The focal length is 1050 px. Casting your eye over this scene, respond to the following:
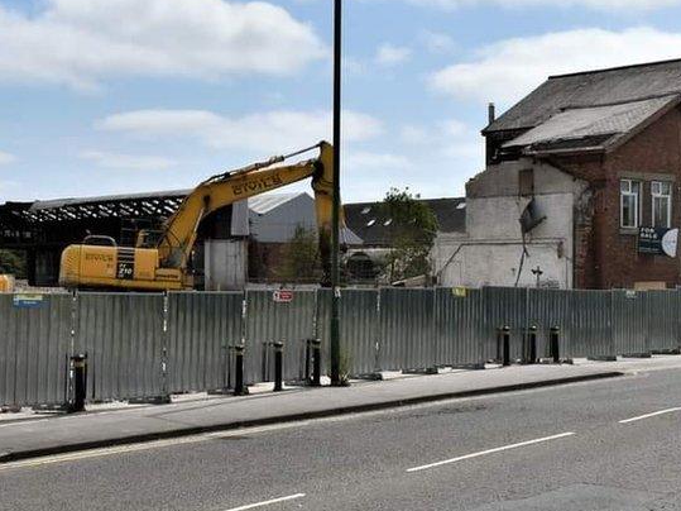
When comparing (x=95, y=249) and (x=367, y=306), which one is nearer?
(x=367, y=306)

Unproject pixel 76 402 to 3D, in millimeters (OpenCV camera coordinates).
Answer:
(-4179, 2340, 16331)

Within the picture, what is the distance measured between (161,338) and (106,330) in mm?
1263

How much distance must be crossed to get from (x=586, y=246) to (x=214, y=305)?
27031 mm

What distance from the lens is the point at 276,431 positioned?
1540cm

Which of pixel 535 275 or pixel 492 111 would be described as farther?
pixel 492 111

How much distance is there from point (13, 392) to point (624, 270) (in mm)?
32801

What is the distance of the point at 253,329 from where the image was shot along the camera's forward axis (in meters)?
20.2

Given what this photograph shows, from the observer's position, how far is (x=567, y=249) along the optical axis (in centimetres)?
4350

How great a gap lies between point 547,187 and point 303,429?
1201 inches

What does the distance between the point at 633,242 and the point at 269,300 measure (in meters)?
27.1

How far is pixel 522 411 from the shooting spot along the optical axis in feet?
60.0

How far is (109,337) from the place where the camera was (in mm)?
17108

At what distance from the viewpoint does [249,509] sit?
9876mm

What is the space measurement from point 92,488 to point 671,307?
2814cm

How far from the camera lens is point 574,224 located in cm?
4341

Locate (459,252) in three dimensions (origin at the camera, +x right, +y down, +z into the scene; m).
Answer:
(5.28, -0.15, 47.78)

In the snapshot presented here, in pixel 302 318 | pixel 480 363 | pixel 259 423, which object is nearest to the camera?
pixel 259 423

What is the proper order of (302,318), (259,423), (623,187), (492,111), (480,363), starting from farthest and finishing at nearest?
1. (492,111)
2. (623,187)
3. (480,363)
4. (302,318)
5. (259,423)

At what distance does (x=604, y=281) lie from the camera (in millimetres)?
43414

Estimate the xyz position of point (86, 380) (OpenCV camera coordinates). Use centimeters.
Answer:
(-412, 203, 1674)

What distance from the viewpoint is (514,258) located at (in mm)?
45391

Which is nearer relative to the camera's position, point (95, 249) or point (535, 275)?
point (95, 249)
